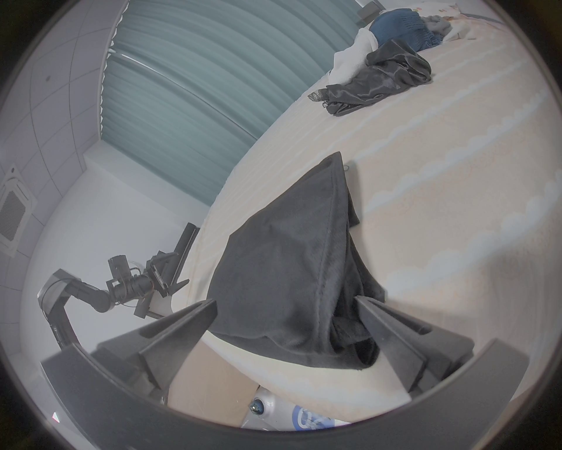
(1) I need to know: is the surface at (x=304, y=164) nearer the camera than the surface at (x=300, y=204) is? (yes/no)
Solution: No
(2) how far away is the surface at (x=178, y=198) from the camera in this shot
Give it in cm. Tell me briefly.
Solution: Estimated at 228.7 cm.
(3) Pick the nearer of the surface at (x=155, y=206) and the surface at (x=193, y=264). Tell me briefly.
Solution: The surface at (x=193, y=264), by the look of it.
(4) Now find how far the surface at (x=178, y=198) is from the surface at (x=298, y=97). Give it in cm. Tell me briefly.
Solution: roughly 233.3 cm
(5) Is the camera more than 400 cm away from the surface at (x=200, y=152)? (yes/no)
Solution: No
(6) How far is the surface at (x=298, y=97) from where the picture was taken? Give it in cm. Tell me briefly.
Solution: About 118.6 cm.
